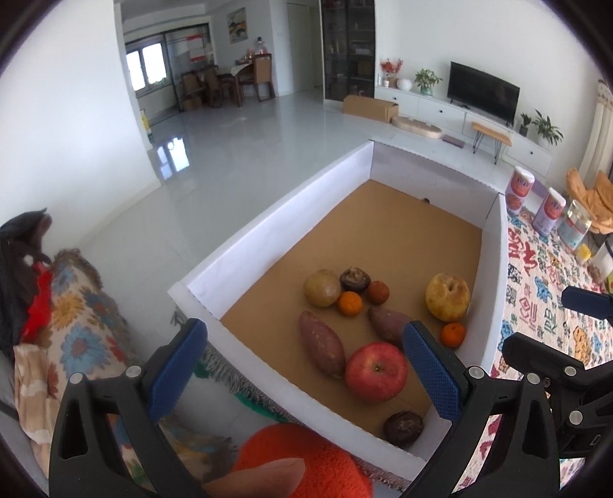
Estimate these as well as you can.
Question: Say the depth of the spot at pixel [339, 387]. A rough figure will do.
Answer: 0.23 m

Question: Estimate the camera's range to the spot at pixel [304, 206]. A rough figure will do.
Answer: 0.35 m

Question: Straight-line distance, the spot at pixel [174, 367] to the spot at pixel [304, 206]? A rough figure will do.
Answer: 0.31 m

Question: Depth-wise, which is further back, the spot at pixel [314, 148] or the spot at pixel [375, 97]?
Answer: the spot at pixel [375, 97]

